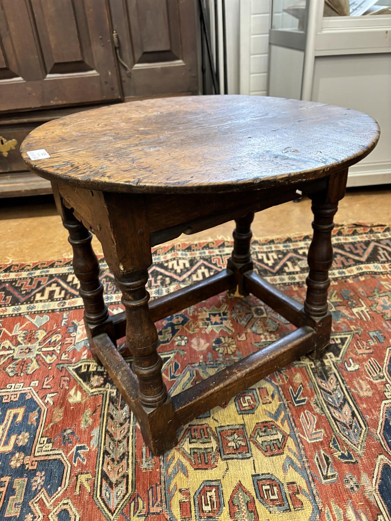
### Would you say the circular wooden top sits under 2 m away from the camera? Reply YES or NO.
YES

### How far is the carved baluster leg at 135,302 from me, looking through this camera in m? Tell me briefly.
The depth is 0.976 m.

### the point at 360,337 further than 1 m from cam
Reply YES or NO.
YES

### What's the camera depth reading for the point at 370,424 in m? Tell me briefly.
Maybe 1.154 m.

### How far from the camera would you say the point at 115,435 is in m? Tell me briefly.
About 1.161 m from the camera.

